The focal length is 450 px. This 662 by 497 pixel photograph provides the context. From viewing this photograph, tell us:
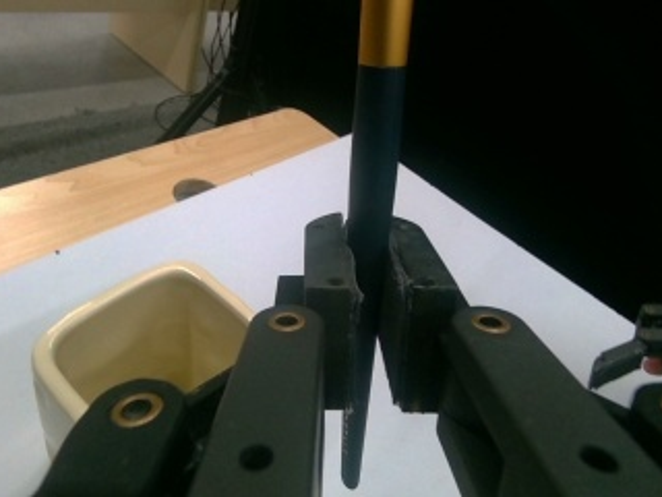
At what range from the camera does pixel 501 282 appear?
469 millimetres

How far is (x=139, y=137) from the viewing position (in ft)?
5.198

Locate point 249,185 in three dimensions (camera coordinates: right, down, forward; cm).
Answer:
(-8.2, -6.3, 44.8)

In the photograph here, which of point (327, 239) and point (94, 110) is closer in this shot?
point (327, 239)

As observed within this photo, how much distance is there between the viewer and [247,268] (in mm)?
367

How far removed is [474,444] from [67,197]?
0.407 meters

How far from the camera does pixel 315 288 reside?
78mm

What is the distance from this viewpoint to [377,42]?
0.079 meters

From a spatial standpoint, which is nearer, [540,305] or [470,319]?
[470,319]

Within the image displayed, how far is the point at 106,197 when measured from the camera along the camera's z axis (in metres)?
0.398

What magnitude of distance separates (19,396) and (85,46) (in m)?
2.109

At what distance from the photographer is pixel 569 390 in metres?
0.059

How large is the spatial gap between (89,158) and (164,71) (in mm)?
727

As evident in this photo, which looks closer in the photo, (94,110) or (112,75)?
(94,110)

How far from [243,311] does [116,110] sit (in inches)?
68.26

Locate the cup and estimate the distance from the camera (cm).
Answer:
(133, 334), 20.6 cm

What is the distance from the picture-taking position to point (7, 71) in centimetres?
159.3

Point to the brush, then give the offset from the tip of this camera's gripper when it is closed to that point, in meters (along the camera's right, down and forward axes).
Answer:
(373, 187), offset (0.002, -0.014, -0.023)

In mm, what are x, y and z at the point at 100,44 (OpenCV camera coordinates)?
(-1024, -905, 1944)
